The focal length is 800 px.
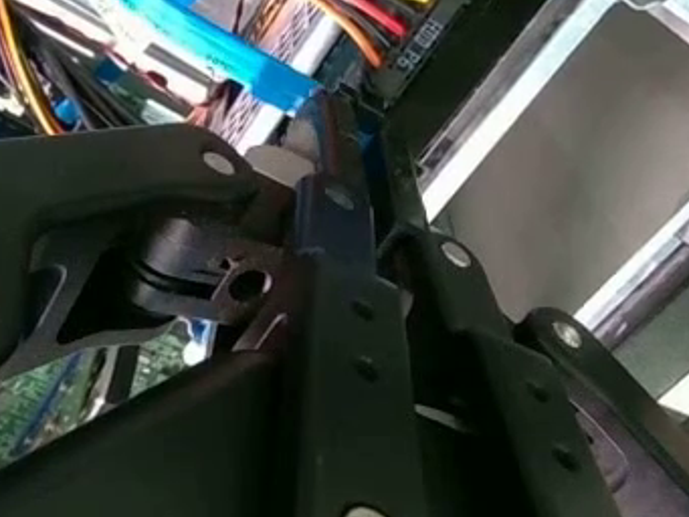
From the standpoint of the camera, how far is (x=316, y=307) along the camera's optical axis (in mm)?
92

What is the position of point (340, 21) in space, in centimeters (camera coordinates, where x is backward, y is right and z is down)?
(-14.8, -0.1, -4.5)

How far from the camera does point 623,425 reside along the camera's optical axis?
11.2 centimetres

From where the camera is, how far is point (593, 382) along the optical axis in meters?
0.12

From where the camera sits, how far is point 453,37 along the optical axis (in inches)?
6.05

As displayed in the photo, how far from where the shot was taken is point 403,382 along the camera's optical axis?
8.8 centimetres

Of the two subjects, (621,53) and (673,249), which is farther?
(621,53)

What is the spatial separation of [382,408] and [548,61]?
0.10m

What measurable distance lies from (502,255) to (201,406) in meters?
0.19

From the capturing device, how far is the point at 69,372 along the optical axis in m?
0.35

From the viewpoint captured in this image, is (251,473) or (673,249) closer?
(251,473)

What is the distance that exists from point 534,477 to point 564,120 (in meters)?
0.20

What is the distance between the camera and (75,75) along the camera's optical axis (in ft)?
0.80

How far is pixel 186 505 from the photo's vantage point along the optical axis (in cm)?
7.0

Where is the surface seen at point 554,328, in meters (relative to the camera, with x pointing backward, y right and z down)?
(-0.125, 0.032, 0.010)

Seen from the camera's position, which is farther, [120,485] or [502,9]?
[502,9]

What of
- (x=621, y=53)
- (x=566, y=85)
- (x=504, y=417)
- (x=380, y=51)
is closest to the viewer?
(x=504, y=417)

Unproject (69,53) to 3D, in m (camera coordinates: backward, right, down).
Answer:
(-0.246, -0.088, -0.065)

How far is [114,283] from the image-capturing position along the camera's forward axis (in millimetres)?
110

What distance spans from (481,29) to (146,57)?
0.484 ft

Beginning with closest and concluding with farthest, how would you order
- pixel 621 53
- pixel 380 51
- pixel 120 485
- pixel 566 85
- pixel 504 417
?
pixel 120 485 < pixel 504 417 < pixel 380 51 < pixel 621 53 < pixel 566 85

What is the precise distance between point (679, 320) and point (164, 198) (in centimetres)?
11.6

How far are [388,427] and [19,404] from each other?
1.141 feet
